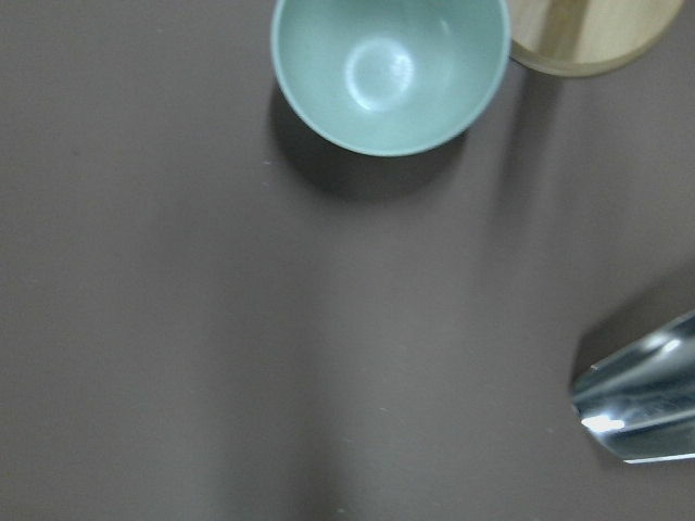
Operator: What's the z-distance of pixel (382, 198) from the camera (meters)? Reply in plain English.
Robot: Measured from the camera, pixel (382, 198) is 0.341 m away.
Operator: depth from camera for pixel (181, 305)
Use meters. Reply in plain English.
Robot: The distance from the camera to pixel (181, 305) is 0.345 m.
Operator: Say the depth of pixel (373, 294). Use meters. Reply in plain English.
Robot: Pixel (373, 294) appears at a camera distance of 0.343 m.
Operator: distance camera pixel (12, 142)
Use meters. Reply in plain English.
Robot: The depth of pixel (12, 142) is 0.346 m.
